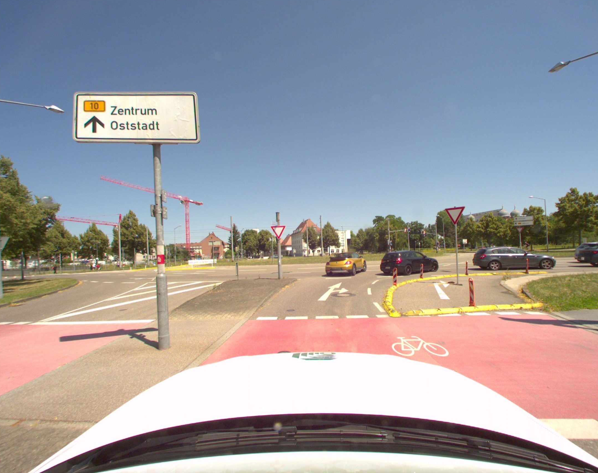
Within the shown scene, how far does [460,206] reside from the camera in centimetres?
1088

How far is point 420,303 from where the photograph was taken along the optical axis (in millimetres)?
7210

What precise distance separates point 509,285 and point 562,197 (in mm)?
49718

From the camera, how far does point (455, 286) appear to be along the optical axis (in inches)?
388

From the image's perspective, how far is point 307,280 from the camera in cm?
1432

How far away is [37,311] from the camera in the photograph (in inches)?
381

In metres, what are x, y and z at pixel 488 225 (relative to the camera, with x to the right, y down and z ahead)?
(45.14, -2.57, 62.02)

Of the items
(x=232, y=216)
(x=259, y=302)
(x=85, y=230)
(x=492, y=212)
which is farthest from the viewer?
(x=85, y=230)

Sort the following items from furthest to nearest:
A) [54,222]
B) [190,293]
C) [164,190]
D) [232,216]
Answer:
[232,216], [54,222], [190,293], [164,190]

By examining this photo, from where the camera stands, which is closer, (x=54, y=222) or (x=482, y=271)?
(x=482, y=271)

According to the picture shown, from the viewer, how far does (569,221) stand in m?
44.1

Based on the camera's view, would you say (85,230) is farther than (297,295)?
Yes

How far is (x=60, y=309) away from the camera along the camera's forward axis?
987 cm

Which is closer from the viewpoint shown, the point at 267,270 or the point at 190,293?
the point at 190,293

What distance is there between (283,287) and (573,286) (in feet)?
33.4

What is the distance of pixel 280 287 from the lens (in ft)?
36.7

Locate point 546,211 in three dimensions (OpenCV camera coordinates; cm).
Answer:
(4885, -480, 5096)

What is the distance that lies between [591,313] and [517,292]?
109 inches

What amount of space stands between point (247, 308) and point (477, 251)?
1613 centimetres

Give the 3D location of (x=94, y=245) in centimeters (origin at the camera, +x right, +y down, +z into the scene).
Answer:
(-5308, 256, 7181)

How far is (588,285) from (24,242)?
3720cm

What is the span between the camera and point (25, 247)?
84.4ft

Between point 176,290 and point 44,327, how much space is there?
630 cm
